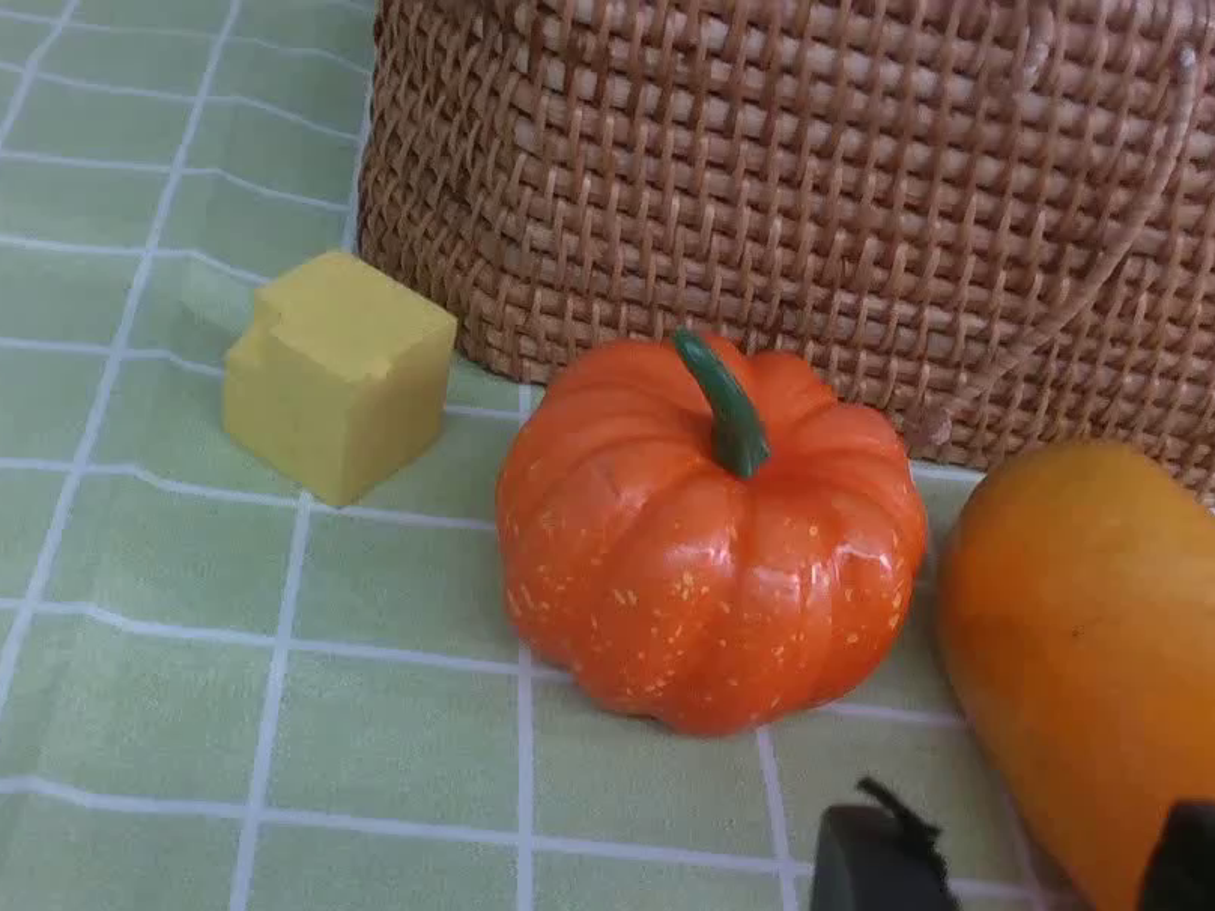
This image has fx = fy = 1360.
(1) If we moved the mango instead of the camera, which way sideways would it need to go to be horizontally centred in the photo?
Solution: Left
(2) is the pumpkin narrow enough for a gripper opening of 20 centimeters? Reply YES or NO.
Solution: YES
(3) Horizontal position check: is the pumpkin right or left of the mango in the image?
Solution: Left
